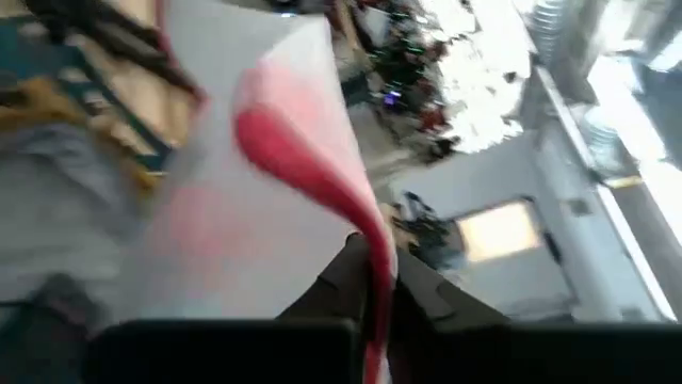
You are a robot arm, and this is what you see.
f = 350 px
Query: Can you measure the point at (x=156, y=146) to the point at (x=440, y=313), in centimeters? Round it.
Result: about 57 cm
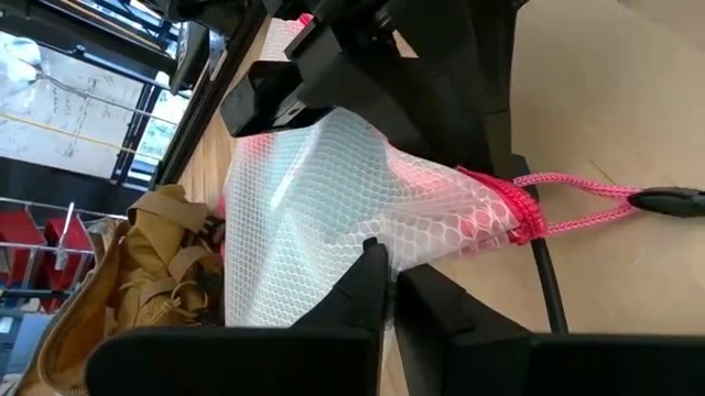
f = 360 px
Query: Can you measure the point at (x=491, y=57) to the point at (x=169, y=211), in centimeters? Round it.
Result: about 34 cm
